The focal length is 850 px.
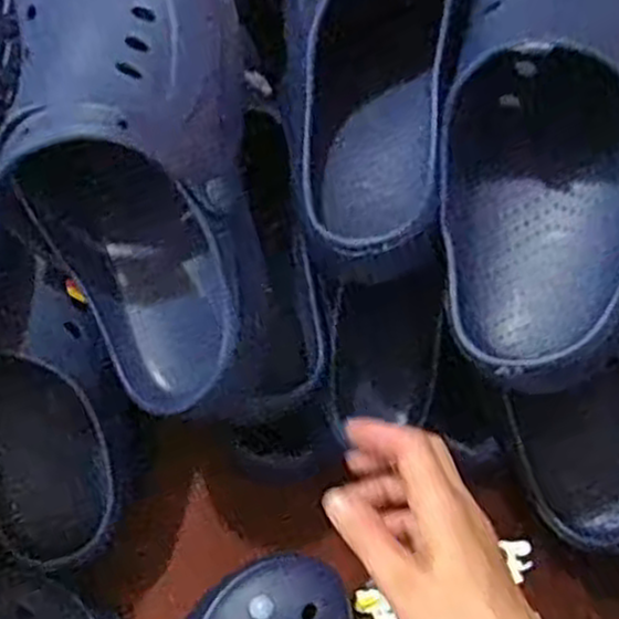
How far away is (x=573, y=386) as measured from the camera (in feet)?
1.738

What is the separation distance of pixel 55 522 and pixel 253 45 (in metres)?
0.328

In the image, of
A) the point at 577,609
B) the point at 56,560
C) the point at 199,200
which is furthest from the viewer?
the point at 577,609

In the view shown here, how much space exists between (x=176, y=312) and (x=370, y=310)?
5.85 inches

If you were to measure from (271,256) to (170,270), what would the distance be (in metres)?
0.069

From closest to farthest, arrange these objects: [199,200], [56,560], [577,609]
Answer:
[199,200]
[56,560]
[577,609]

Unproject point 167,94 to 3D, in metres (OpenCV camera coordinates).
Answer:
(-0.072, -0.105, 0.445)

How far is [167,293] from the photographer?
0.492 m

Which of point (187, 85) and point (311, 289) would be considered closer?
point (187, 85)

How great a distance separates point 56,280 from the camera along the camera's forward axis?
1.634 feet

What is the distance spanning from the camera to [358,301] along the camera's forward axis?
22.87 inches

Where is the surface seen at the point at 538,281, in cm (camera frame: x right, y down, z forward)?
(12.1, -1.3, 47.0)

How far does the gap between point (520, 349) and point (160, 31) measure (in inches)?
9.88

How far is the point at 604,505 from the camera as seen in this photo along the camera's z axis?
52.9cm

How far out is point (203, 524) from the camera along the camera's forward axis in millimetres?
581

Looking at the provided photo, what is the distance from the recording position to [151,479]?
575mm

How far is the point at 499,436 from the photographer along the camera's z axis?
1.960 ft

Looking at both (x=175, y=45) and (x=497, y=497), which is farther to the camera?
(x=497, y=497)

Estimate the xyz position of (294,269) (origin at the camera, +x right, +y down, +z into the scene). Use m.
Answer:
(-0.010, -0.023, 0.537)

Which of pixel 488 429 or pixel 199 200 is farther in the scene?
pixel 488 429

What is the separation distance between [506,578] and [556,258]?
172 mm

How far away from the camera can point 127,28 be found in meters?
0.471

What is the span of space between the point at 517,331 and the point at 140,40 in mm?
249
